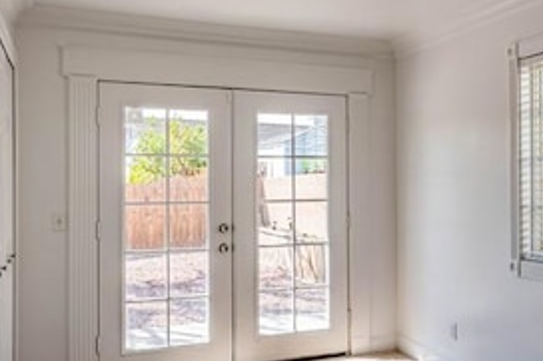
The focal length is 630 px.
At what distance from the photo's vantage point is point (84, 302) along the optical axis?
169 inches

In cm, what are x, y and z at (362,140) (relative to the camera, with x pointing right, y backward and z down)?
(72, -488, -31)

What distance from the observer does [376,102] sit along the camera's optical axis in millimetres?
4935

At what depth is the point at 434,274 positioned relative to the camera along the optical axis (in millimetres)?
4490

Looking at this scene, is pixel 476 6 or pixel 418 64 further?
pixel 418 64

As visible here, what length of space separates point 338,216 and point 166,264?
1314 millimetres

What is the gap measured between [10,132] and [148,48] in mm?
1021

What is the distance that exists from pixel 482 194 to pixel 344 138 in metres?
1.30

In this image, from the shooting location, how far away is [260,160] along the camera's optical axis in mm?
4657

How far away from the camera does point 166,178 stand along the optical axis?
446cm

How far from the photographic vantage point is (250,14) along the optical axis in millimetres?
4199

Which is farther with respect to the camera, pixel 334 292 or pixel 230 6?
pixel 334 292

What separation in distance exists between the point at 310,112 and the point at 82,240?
5.93 ft

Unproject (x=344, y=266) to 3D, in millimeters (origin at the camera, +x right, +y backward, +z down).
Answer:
(579, -4881, 665)

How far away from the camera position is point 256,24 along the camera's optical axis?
14.6ft

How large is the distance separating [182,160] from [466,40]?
2084 millimetres

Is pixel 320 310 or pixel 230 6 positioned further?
pixel 320 310

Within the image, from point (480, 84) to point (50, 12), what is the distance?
2.74 m

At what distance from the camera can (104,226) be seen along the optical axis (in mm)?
4346

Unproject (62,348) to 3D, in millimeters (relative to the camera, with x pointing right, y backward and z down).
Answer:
(-1298, -4261, 1067)

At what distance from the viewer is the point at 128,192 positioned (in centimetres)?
440
